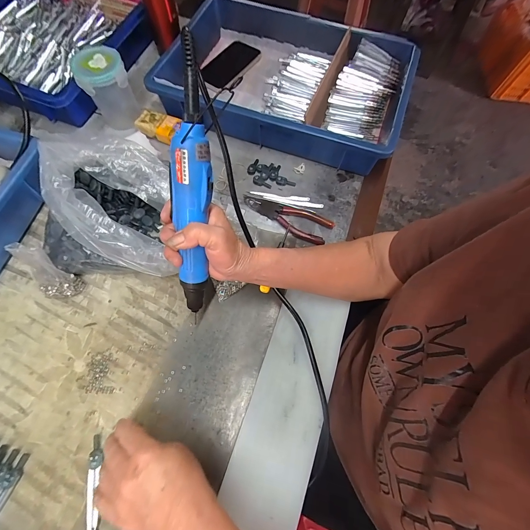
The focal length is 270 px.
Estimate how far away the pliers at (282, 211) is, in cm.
44.9
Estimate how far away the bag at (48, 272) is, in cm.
36.7
